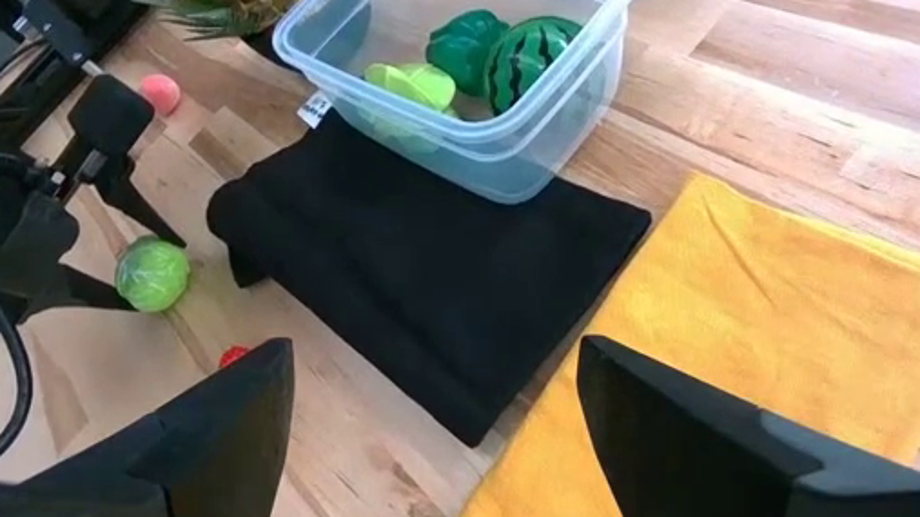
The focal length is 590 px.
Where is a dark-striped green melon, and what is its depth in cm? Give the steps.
Location: (527, 49)
Endpoints: (485, 95), (556, 17)
Apparent span = √((556 − 485)² + (95 − 17)²) = 105 px
Real span ≈ 5.2 cm
Depth = focal length × real span / apparent span = 590 × 5.2 / 105 = 29.2 cm
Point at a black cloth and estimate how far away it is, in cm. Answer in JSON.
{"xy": [450, 278], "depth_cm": 31.2}
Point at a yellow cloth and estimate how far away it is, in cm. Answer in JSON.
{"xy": [801, 312], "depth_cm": 24.0}
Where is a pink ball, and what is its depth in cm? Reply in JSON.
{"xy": [160, 80], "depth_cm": 50.6}
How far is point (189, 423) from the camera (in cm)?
7.1
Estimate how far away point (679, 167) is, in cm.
29.8
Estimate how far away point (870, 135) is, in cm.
26.6
